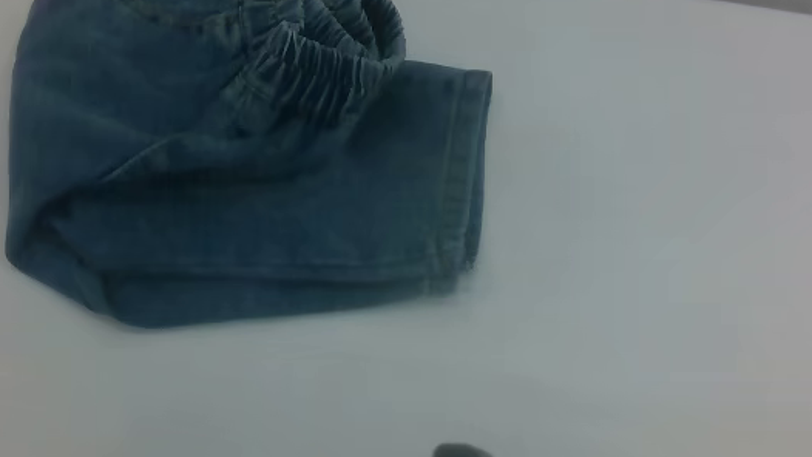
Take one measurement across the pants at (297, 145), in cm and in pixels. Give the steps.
True size ≈ 29.5 cm
Edges: (9, 142), (483, 147)
Apparent size = √((483 − 9)² + (147 − 142)²) = 474 px
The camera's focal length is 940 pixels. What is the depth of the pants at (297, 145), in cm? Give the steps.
Depth = focal length × true size ÷ apparent size = 940 × 29.5 ÷ 474 = 58.5 cm
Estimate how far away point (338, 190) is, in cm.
56.9
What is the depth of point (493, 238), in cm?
58.5
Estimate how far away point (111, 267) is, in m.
0.53
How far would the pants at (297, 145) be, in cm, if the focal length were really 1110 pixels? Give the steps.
Depth = focal length × true size ÷ apparent size = 1110 × 29.5 ÷ 474 = 69.1 cm
